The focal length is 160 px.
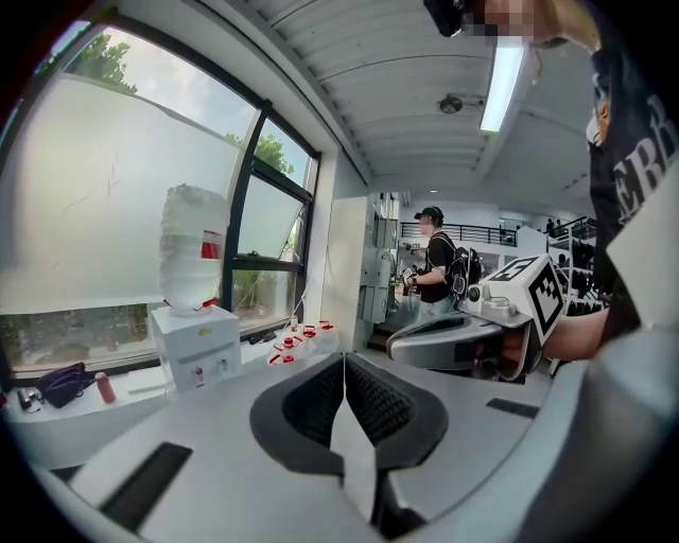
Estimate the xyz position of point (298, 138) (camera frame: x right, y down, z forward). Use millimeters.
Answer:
(-519, -1600, 1529)

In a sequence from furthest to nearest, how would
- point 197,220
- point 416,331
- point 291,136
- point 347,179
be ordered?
1. point 347,179
2. point 291,136
3. point 197,220
4. point 416,331

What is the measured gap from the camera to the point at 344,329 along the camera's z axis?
5.471ft

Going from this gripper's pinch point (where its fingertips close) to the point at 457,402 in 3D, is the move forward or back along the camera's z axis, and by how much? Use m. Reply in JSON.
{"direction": "back", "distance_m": 0.066}

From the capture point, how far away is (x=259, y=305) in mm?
1530

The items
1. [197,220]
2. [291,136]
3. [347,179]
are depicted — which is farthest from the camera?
[347,179]

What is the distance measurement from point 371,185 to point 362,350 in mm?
2842

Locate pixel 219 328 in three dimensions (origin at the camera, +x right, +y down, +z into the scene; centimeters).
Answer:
(-47.6, 21.2, 51.1)

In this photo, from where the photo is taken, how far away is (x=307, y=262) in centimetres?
187.7

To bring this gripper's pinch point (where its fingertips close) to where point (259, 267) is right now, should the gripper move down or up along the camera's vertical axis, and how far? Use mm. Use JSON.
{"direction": "up", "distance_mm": 102}

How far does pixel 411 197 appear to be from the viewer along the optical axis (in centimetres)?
627.4

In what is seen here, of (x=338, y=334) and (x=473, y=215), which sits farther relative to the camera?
(x=473, y=215)

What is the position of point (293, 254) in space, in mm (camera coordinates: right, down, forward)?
(-578, -227, 1827)

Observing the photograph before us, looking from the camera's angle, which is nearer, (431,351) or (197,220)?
(431,351)

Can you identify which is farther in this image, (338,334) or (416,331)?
(338,334)

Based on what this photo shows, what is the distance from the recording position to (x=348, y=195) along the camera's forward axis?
2154 millimetres

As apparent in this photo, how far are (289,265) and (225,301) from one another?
78.1cm

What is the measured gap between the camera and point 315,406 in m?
0.07

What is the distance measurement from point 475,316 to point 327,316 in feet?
5.57

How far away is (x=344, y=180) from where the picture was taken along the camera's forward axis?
199.3 centimetres

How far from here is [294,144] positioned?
155.5cm

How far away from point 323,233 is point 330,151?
3.803 feet

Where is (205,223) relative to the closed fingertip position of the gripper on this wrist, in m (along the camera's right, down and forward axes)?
(-0.503, -0.235, 0.351)

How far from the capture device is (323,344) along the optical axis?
141.8cm

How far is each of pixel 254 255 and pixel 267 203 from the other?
0.52 metres

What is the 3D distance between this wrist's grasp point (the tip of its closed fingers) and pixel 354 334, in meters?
1.65

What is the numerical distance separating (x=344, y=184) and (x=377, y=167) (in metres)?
1.04
